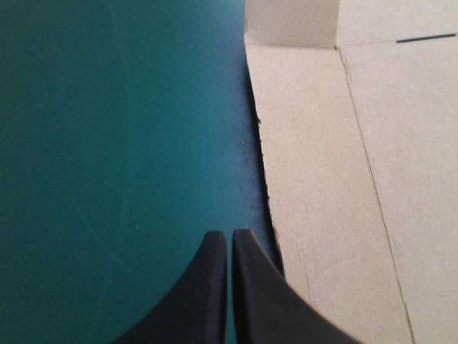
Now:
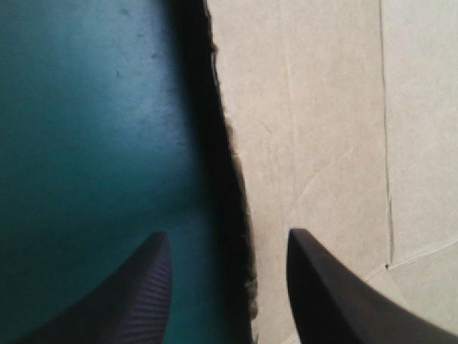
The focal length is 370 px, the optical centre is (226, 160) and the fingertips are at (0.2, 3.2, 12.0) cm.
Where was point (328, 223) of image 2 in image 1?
[345, 301]
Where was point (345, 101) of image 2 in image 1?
[350, 229]
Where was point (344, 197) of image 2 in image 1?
[357, 287]
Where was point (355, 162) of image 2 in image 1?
[364, 267]
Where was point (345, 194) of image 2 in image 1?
[357, 285]
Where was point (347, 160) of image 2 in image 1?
[356, 263]
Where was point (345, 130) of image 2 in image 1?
[352, 245]
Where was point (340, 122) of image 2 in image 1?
[347, 240]
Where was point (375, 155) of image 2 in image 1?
[382, 266]
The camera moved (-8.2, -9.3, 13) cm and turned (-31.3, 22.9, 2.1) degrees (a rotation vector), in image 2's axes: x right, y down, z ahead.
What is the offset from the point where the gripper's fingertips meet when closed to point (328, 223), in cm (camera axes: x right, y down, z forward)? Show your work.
In image 1: (345, 301)
Lens distortion: small
With the camera's turn undone = (345, 301) rotated by (31.3, -22.9, -2.1) degrees = (189, 86)
Shift in x = 189 - 328 = -139 px
Pixels from centre = 189 - 226 = -37 px
Depth = (focal length * move right - pixels from centre * move ahead) / shift = (370 * (-8.2) - (-37) * 13) / (-139) = (-3034 - (-481)) / (-139) = -2553 / (-139) = 18.4 cm
Right of the camera = (x - centre x) * depth / focal length = (328 - 226) * 18.4 / 370 = 5.1 cm
Down from the camera = (y - centre y) * depth / focal length = (223 - 160) * 18.4 / 370 = 3.1 cm
From the fingertips = (right, down, depth) - fingertips = (5.1, 3.1, 18.4) - (0.2, 3.2, 12.0) = (4.9, -0.1, 6.4) cm
If I closed now, would that point be between the fingertips? no
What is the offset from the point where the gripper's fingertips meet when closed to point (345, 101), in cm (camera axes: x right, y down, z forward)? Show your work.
In image 1: (350, 229)
Lens distortion: small
With the camera's turn undone = (350, 229) rotated by (31.3, -22.9, -2.1) degrees = (195, 17)
Shift in x = 195 - 345 = -150 px
Pixels from centre = 195 - 226 = -31 px
Depth = (focal length * move right - pixels from centre * move ahead) / shift = (370 * (-8.2) - (-31) * 13) / (-150) = (-3034 - (-403)) / (-150) = -2631 / (-150) = 17.5 cm
Right of the camera = (x - centre x) * depth / focal length = (345 - 226) * 17.5 / 370 = 5.6 cm
Down from the camera = (y - centre y) * depth / focal length = (101 - 160) * 17.5 / 370 = -2.8 cm
From the fingertips = (right, down, depth) - fingertips = (5.6, -2.8, 17.5) - (0.2, 3.2, 12.0) = (5.4, -6.0, 5.5) cm
If I closed now, would that point be between the fingertips? no
